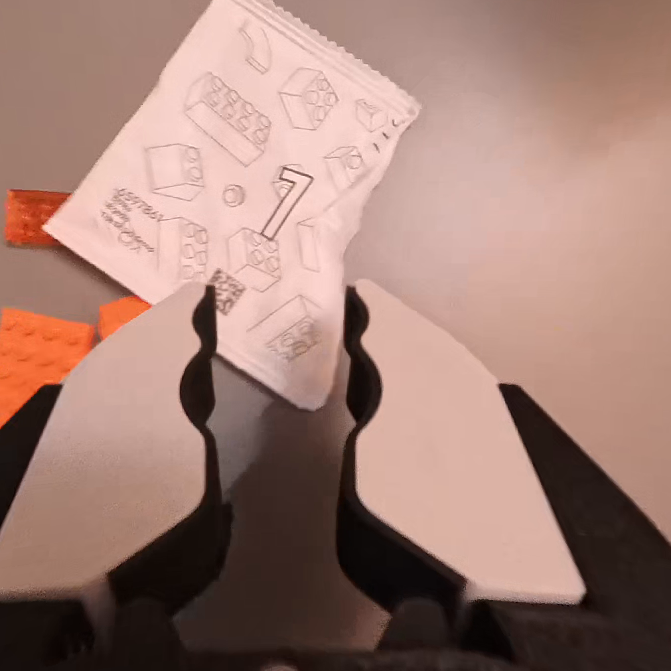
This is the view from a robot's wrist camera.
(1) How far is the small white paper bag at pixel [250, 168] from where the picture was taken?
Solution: 16.3 centimeters
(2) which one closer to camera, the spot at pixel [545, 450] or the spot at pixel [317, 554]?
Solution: the spot at pixel [545, 450]
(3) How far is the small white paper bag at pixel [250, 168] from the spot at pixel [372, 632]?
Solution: 14.9 centimeters
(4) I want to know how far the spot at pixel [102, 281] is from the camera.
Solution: 16.4 centimeters
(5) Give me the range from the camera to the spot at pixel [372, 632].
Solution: 17.1 centimeters
